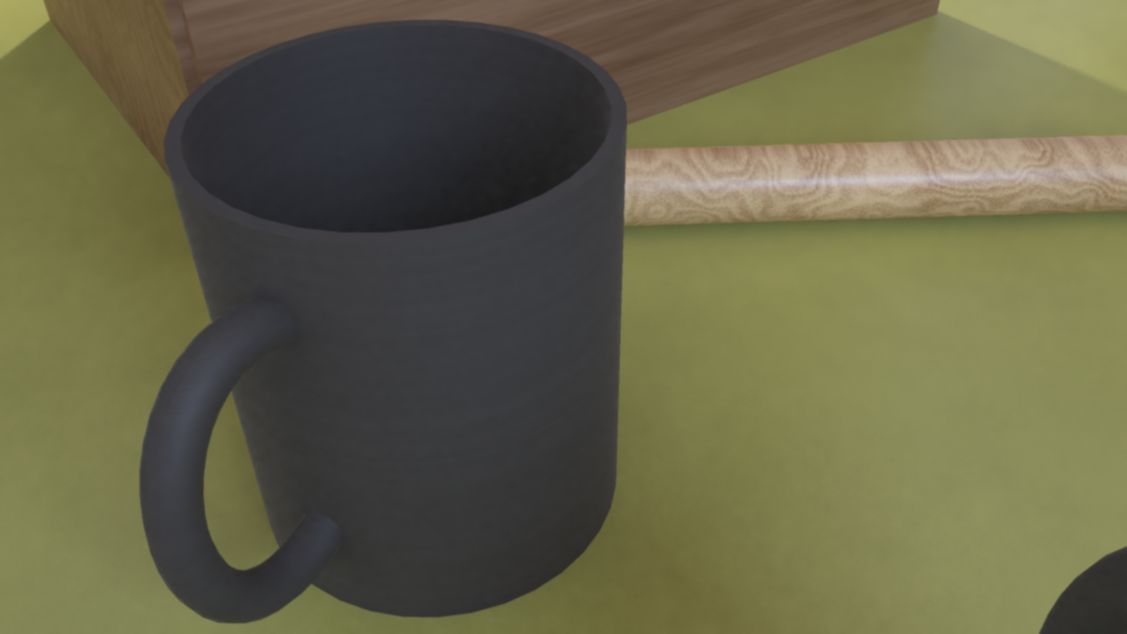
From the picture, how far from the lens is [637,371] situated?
29.3cm

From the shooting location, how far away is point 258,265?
0.177 meters

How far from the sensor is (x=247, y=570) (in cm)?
19.9

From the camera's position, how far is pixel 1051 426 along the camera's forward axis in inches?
10.82

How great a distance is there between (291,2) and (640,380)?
14.6 cm

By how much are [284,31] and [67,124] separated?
15.4 centimetres

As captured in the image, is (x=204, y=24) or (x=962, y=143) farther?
(x=962, y=143)

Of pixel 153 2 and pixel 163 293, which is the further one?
pixel 163 293

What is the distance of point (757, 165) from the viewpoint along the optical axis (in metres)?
0.332

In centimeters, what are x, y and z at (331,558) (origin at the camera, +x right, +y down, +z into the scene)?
(-4.8, 5.0, 21.6)

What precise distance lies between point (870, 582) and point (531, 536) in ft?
0.257

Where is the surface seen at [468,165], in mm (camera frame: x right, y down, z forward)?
(-23, -37, 255)

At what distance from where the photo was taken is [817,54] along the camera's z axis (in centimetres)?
44.5

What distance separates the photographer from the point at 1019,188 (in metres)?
0.334

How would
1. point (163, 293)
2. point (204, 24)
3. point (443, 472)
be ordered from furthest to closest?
point (163, 293) > point (204, 24) > point (443, 472)

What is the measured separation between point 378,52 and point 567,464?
10.1 cm

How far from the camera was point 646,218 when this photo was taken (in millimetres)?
337

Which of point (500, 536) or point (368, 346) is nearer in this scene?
point (368, 346)

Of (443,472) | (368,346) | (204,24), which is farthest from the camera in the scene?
(204,24)

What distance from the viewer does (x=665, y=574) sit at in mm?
239

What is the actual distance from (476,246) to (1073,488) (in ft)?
0.565

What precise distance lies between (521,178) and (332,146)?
0.147 ft

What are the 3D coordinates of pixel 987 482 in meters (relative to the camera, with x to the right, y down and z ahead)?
(0.105, 0.041, 0.260)
